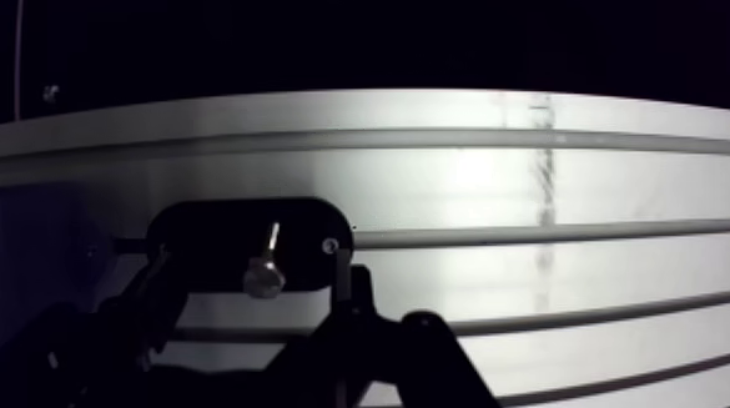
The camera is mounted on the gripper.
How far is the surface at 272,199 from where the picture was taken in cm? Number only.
22.8

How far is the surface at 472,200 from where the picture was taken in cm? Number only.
23.6

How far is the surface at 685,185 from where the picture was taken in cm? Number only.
24.0

